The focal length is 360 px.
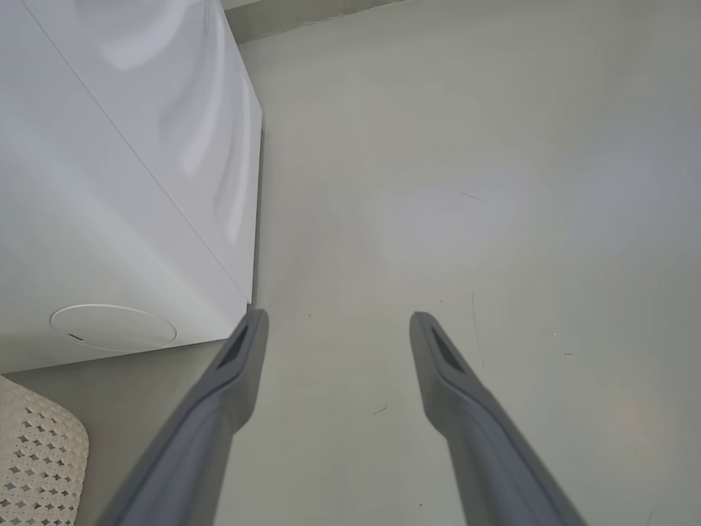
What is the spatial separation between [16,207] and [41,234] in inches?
0.97

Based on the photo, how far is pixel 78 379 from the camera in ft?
1.27

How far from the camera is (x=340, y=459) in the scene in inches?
11.66

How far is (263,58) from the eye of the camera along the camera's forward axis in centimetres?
74.9

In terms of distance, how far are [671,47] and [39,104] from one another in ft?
2.49

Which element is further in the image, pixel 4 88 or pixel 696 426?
pixel 696 426

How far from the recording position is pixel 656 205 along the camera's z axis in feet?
1.24

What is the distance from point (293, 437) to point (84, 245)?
0.23 meters

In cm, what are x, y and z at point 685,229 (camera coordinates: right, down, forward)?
(32.7, -3.3, 35.7)

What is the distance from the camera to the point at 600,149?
1.431ft

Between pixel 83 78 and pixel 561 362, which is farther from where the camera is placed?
pixel 561 362

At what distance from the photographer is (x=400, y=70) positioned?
0.62m

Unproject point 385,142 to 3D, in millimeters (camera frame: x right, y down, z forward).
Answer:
(51, -173, 520)

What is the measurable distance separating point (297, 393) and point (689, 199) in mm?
442

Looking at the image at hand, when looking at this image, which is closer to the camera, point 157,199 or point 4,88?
point 4,88

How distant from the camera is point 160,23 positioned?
0.963 ft

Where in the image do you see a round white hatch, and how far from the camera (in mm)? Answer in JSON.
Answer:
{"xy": [112, 327], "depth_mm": 314}

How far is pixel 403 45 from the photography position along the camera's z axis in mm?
667
